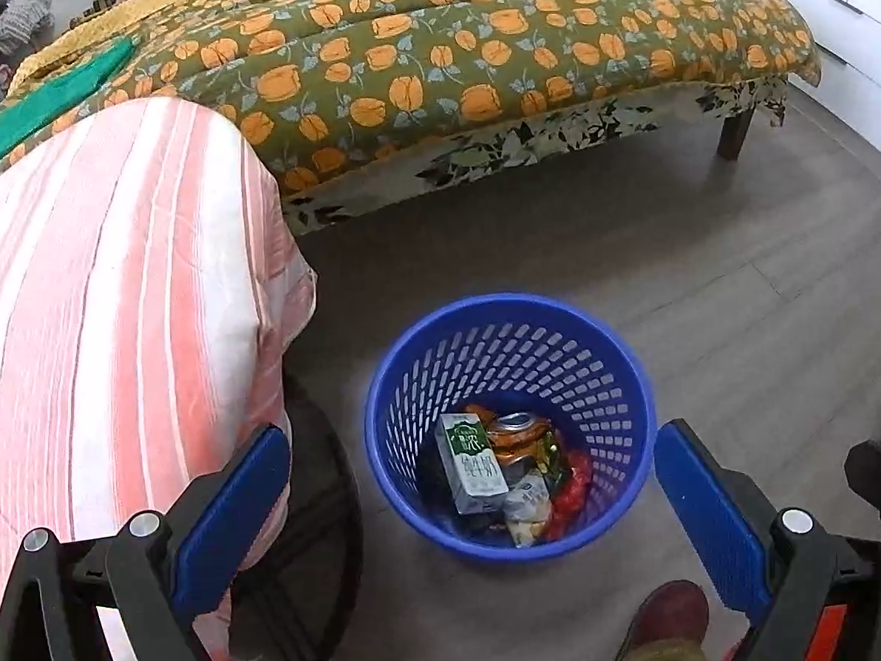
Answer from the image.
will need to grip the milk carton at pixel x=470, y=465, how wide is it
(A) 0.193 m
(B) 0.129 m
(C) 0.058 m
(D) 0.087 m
C
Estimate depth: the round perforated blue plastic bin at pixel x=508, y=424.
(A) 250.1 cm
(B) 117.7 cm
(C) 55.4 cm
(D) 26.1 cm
C
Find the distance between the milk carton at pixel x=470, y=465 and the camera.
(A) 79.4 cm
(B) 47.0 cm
B
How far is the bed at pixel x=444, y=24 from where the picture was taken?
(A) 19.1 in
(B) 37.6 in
A
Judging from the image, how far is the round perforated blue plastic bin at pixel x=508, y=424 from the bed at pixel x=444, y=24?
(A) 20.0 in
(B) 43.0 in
A
